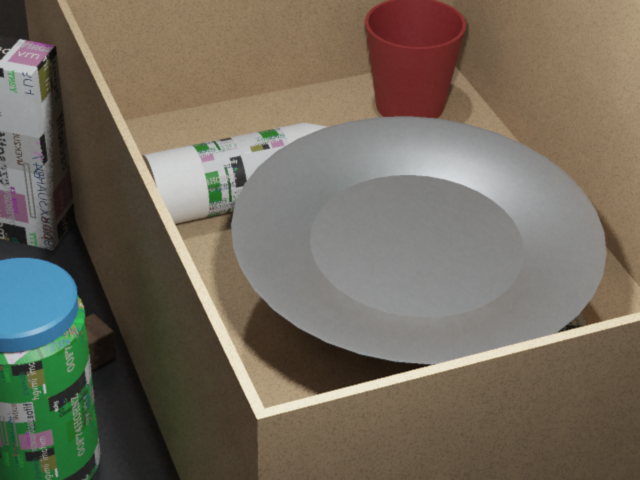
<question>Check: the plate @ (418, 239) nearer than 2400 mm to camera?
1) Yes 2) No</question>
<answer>1</answer>
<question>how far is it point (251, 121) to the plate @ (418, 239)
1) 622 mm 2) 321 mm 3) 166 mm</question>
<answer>2</answer>
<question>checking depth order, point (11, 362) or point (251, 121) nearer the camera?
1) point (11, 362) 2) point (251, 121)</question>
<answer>1</answer>
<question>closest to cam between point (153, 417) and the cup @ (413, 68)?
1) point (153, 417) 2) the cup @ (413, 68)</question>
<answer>1</answer>
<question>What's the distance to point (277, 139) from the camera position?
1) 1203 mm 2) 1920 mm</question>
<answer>1</answer>
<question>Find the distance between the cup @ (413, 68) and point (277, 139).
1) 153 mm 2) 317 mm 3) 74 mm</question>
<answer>1</answer>
